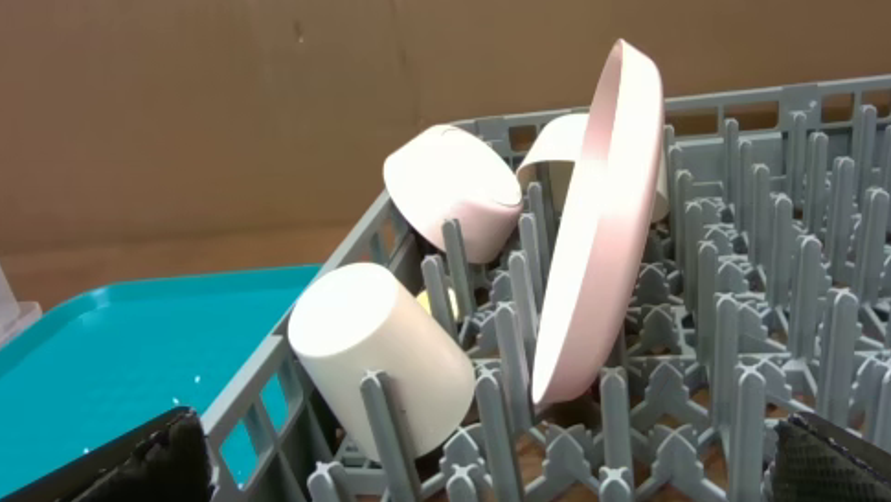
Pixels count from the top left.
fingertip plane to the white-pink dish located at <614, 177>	5.1 in
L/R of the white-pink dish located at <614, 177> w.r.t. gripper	Right
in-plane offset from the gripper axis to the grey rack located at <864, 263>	9.1 in to the right; 4.1 in down
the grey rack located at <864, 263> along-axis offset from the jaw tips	10.0 in
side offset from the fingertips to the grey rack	9.1 in to the right
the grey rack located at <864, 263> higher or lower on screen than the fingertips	Higher
